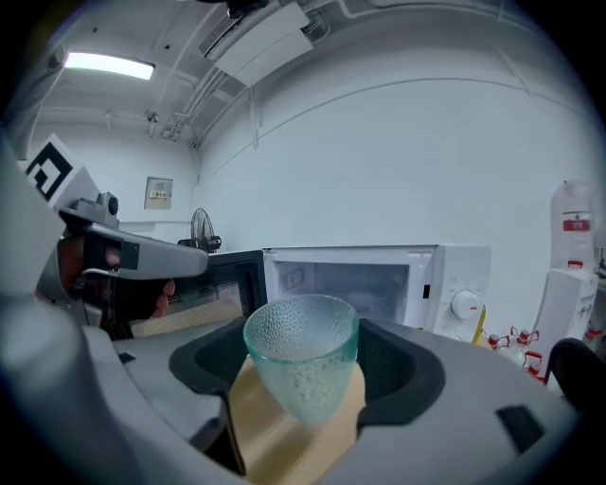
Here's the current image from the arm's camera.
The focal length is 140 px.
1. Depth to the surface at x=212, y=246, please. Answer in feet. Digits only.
4.7
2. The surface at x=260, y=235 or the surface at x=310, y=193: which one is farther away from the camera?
surface at x=260, y=235
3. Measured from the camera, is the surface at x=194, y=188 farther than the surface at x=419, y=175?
Yes.
